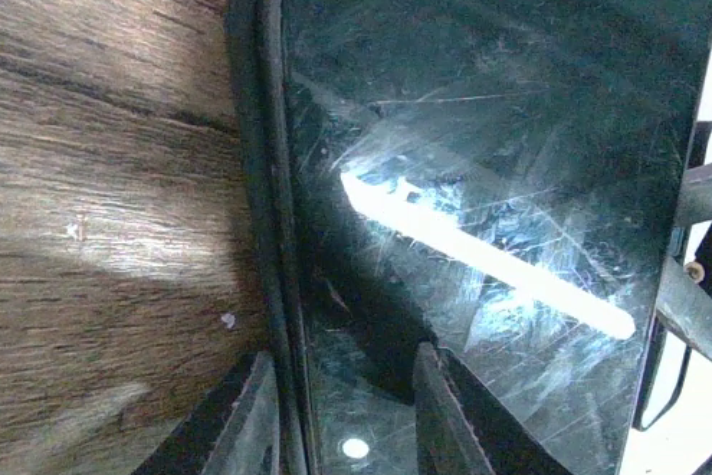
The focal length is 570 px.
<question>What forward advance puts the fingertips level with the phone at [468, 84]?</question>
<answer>0.3 in forward.</answer>
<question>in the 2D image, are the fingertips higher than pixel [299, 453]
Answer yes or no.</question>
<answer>Yes.</answer>
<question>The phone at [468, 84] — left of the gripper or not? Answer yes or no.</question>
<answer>No</answer>
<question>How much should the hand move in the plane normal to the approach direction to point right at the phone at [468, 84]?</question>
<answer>0.7 in right, then 2.0 in up.</answer>
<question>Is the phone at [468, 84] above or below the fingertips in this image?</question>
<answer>Above.</answer>
